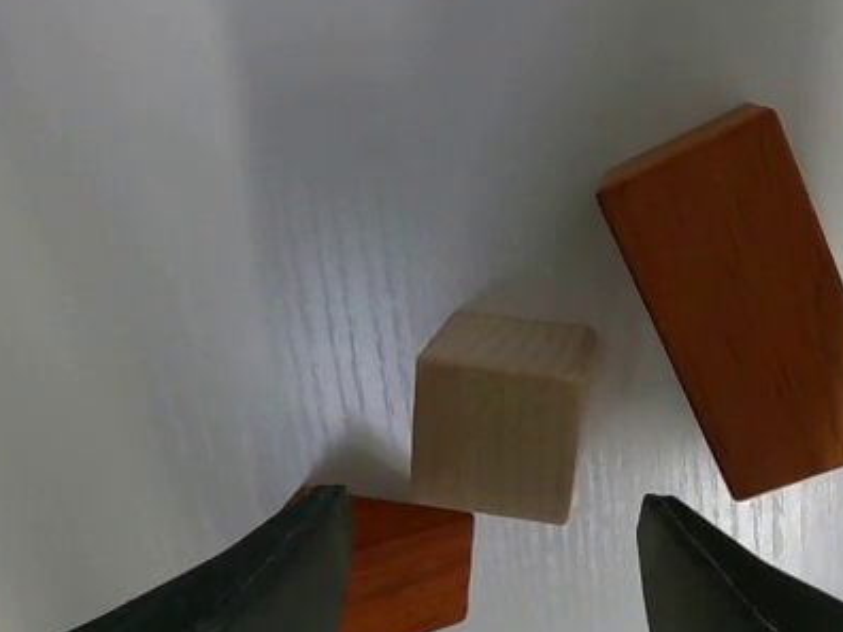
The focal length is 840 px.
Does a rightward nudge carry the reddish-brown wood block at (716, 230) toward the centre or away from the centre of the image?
away from the centre
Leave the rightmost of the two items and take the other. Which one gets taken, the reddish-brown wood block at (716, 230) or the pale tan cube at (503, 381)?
the pale tan cube
